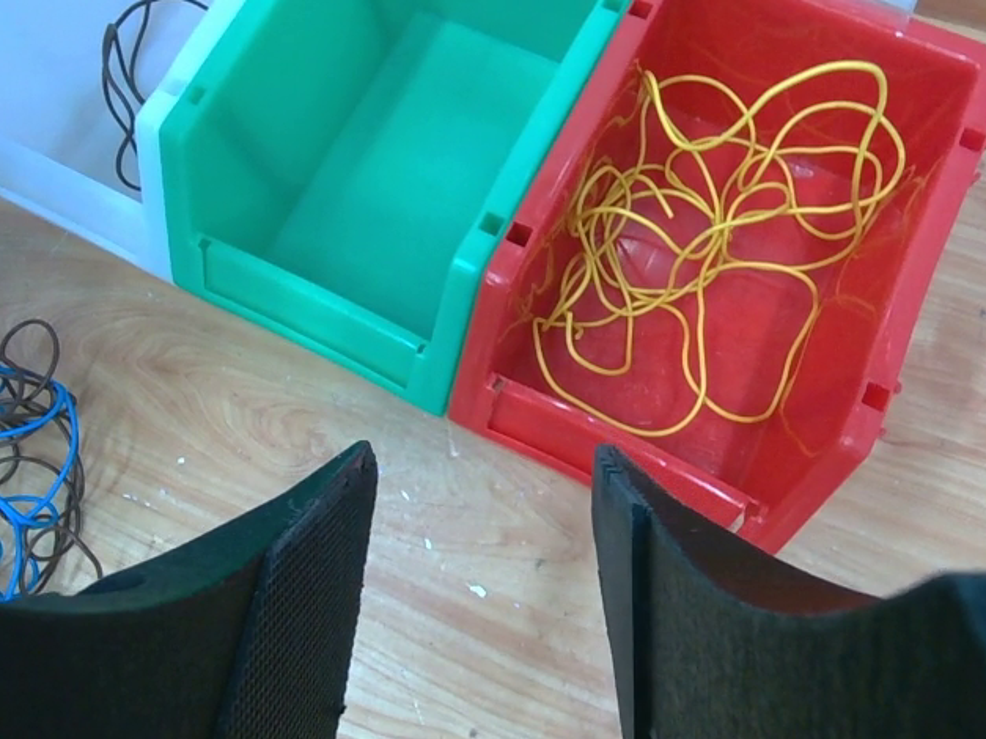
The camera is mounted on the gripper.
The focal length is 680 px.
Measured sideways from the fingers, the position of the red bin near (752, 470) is 9.4 centimetres right.
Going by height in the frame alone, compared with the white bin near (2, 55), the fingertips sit lower.
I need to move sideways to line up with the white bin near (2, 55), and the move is 20.4 centimetres left.
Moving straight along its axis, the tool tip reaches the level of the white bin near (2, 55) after 19.5 centimetres.
